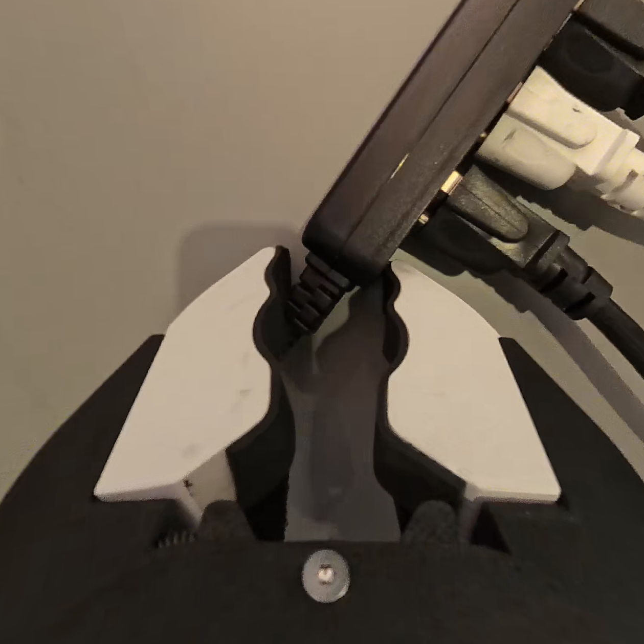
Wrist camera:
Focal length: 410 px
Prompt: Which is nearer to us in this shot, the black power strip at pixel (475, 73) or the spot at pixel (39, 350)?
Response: black power strip at pixel (475, 73)

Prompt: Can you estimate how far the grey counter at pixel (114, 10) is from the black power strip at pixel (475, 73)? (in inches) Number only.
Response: 5

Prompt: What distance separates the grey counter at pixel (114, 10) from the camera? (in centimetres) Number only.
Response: 14

